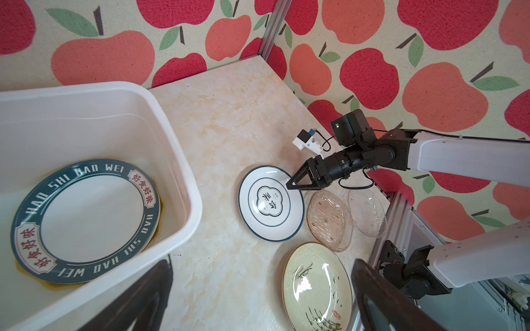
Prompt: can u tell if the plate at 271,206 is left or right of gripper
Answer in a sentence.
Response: With respect to the fingers, the plate at 271,206 is located on the right.

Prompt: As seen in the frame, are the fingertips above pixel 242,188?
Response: No.

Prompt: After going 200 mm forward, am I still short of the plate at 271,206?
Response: Yes.

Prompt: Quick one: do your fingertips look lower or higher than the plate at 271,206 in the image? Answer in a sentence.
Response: In the image, the fingertips appear lower than the plate at 271,206.

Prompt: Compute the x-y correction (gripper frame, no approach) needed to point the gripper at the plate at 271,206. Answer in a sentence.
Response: The in-plane displacement from the gripper axis to the plate at 271,206 amounts to 31 mm to the right and 213 mm down.

